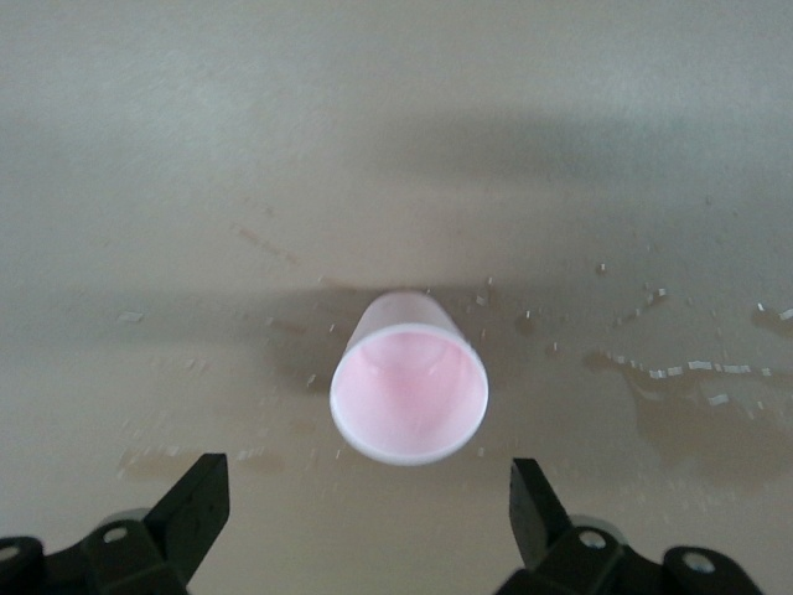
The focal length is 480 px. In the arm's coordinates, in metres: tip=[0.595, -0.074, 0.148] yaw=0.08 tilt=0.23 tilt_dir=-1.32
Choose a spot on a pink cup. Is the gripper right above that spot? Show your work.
Pink cup: at (398, 371)
Spot straight below the gripper: (374, 323)
Gap right in the image: about 0.015 m
Gap up in the image: about -0.033 m
Image right, in the arm's axes = (cos(yaw), sin(yaw)) = (cos(0.08), sin(0.08)) = (0.997, 0.080)
Image up, in the arm's axes = (-sin(yaw), cos(yaw)) = (-0.080, 0.997)
Move = gap right * image right + gap up * image up = 0.015 * (0.997, 0.080) + (-0.033) * (-0.080, 0.997) = (0.018, -0.032) m
Goal = tip + move = (0.595, -0.074) + (0.018, -0.032) = (0.613, -0.106) m
Length of the move = sqrt(0.018^2 + (-0.032)^2) = 0.037 m
Lined up (within 0.02 m)? 0.037 >= 0.02, so no
